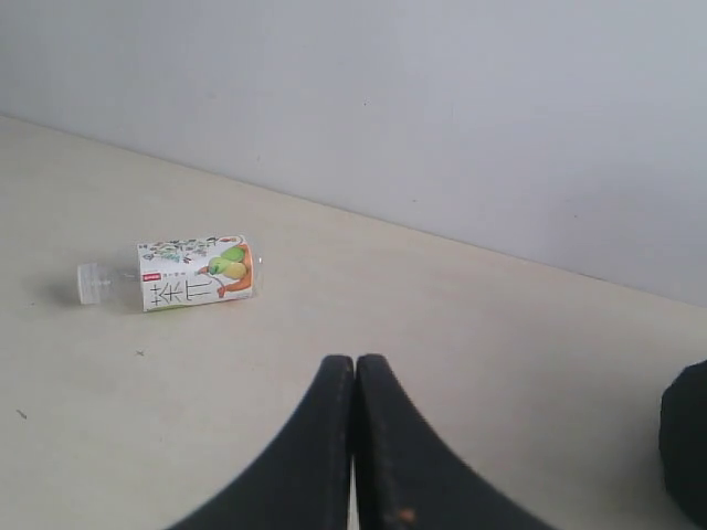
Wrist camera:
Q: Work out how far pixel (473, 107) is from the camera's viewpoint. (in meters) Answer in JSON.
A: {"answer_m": 0.687}
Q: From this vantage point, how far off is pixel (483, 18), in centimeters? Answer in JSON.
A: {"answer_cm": 63.1}
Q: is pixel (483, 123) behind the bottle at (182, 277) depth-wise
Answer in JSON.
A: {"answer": true}
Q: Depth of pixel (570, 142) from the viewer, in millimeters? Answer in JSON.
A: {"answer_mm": 674}
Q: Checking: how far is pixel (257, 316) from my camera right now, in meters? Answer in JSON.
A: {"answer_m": 0.587}
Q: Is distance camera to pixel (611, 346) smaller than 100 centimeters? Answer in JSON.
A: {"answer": true}
